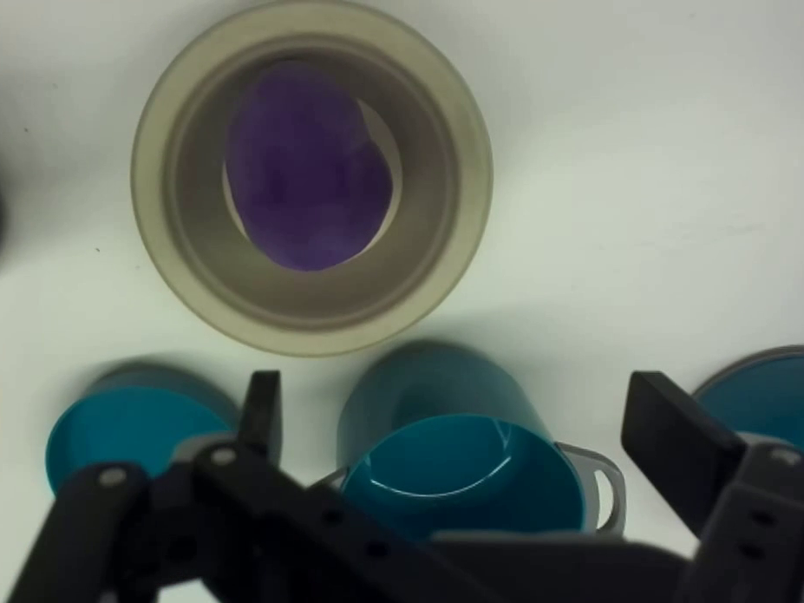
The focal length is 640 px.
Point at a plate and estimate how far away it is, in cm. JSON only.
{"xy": [312, 341], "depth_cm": 27.5}
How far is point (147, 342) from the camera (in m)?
0.34
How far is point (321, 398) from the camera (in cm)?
35.3
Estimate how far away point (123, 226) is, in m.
0.32
